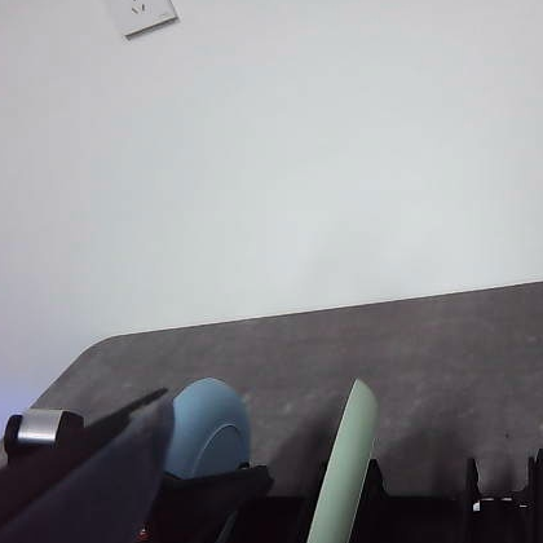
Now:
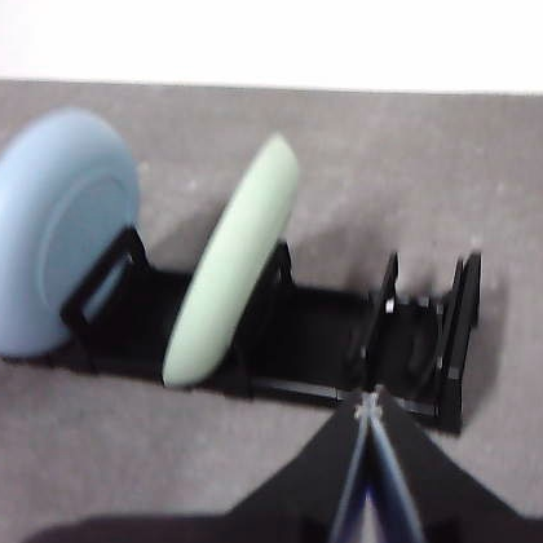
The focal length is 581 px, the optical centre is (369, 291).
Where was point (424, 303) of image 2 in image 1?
[507, 498]
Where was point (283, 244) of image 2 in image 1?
[373, 462]
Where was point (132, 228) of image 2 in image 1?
[246, 463]
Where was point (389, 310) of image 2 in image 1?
[477, 510]
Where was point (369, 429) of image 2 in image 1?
on the gripper
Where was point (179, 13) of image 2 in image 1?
[262, 265]
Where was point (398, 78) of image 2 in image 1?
[449, 283]
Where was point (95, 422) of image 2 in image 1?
out of view
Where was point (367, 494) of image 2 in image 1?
on the gripper
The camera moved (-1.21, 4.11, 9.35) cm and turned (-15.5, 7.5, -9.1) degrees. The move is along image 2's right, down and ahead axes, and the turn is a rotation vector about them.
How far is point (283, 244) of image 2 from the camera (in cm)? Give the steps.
In image 1: (373, 462)
Lens distortion: small
With the camera's turn undone = (373, 462) rotated by (15.5, -7.5, 9.1) degrees = (284, 294)
Parallax in y = 294 - 244 = 50 px
Pixels from centre = 294 - 291 = 3 px
Depth = (focal length * move down - pixels from centre * move ahead) / parallax = (581 * 4.11 - 3 * 9.35) / 50 = (2387.91 - 28.05) / 50 = 2359.86 / 50 = 47.2 cm
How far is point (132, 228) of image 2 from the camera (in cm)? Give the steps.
In image 1: (246, 463)
Lens distortion: small
With the camera's turn undone = (246, 463) rotated by (15.5, -7.5, 9.1) degrees = (156, 277)
Parallax in y = 277 - 228 = 49 px
Pixels from centre = 277 - 291 = -14 px
Depth = (focal length * move down - pixels from centre * move ahead) / parallax = (581 * 4.11 - (-14) * 9.35) / 49 = (2387.91 - (-130.9)) / 49 = 2518.81 / 49 = 51.4 cm
